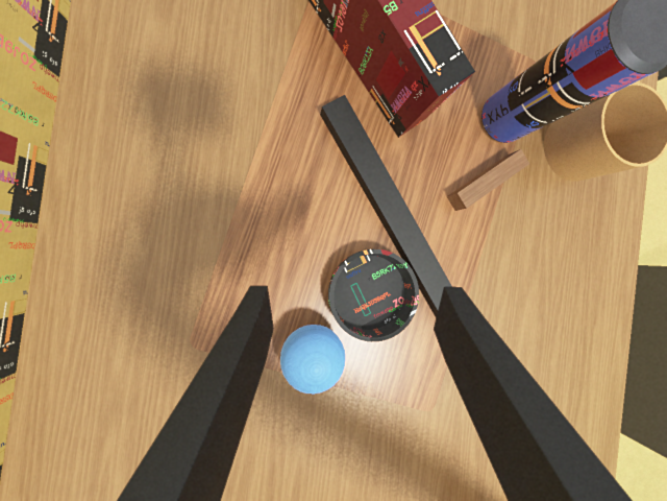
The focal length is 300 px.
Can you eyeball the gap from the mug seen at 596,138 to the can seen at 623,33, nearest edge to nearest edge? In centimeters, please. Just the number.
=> 2.9
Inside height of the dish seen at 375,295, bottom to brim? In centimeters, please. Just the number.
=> 2.1
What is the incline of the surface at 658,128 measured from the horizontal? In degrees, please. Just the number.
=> 90
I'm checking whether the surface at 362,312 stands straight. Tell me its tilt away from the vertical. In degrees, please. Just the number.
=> 90
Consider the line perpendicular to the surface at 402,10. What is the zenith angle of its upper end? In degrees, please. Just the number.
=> 0
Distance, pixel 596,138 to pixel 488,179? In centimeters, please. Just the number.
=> 9.7
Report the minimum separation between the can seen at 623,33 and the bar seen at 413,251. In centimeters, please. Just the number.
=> 12.1
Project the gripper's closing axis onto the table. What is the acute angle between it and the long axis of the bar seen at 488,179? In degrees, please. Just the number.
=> 34
